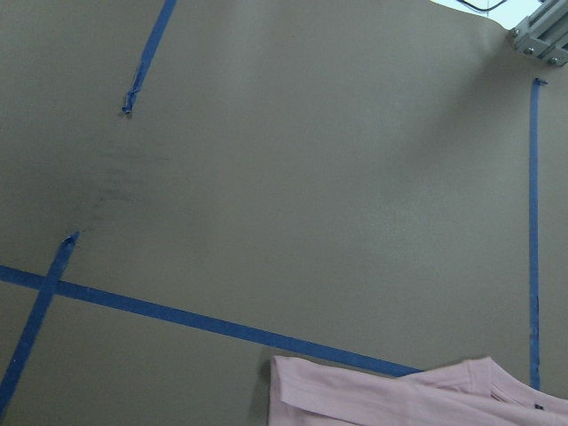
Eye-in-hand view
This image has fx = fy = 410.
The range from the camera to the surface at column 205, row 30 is 38.9 centimetres.
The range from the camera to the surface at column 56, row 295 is 29.2 centimetres.
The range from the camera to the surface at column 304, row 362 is 31.4 centimetres.
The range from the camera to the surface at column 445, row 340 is 34.9 centimetres.
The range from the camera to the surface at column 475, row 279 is 37.4 centimetres.
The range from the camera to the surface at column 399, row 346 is 33.8 centimetres.
